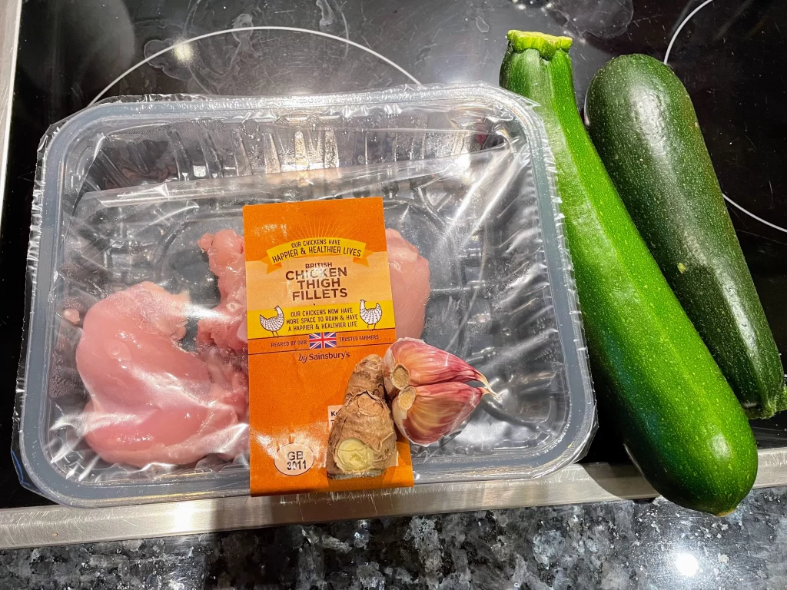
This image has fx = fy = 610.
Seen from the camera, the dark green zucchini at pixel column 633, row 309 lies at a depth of 0.29 m.
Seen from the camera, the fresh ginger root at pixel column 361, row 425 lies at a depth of 0.24 m.
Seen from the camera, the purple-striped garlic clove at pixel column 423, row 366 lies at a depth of 0.25 m.
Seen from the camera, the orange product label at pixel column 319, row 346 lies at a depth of 0.27 m.
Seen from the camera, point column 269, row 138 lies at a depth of 0.31 m.
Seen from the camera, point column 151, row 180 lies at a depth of 0.32 m.
